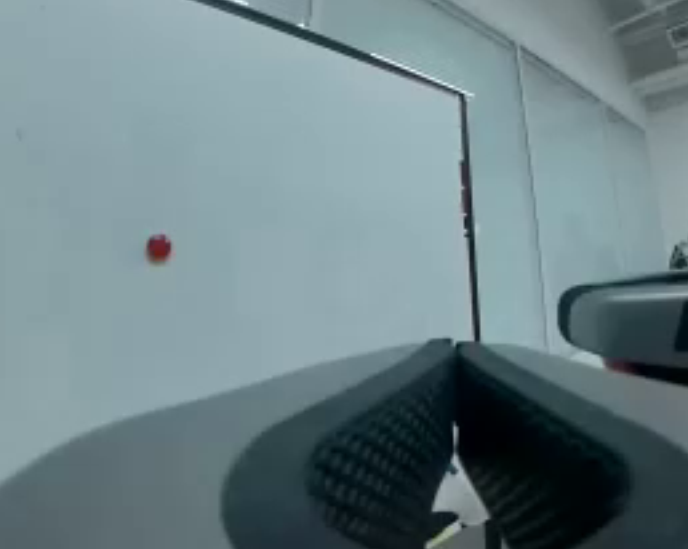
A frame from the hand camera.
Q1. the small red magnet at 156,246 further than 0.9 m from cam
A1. No.

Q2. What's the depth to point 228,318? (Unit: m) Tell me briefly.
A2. That's 0.589 m.

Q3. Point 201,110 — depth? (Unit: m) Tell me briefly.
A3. About 0.554 m.

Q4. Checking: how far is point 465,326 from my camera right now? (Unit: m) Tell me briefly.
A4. Close to 0.837 m.

